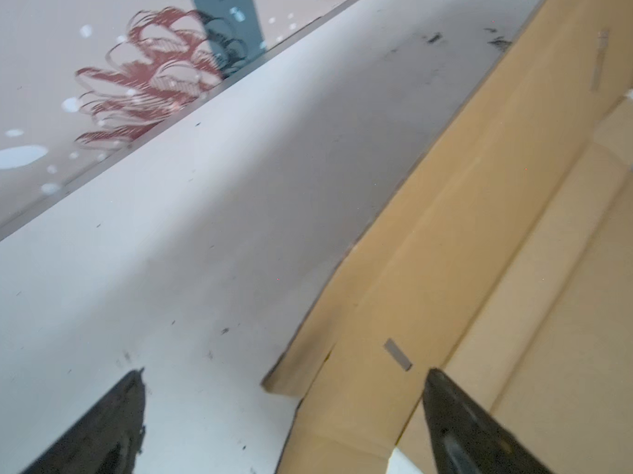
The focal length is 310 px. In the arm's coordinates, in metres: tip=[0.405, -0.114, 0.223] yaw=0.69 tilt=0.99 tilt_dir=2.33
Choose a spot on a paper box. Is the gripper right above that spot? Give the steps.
Paper box: at (560, 271)
Going straight down, the gripper lands at: (307, 392)
Offset right in the image: about 0.243 m
Offset up in the image: about 0.090 m
Image right, in the arm's axes = (cos(yaw), sin(yaw)) = (cos(0.69), sin(0.69)) = (0.771, 0.637)
Image up, in the arm's axes = (-sin(yaw), cos(yaw)) = (-0.637, 0.771)
Move = offset right * image right + offset up * image up = 0.243 * (0.771, 0.637) + 0.090 * (-0.637, 0.771) = (0.130, 0.224) m
Target = tip + move = (0.405, -0.114) + (0.130, 0.224) = (0.535, 0.110) m
Distance to move = sqrt(0.130^2 + 0.224^2) = 0.259 m
Lined up (within 0.02 m)? 0.259 >= 0.02, so no
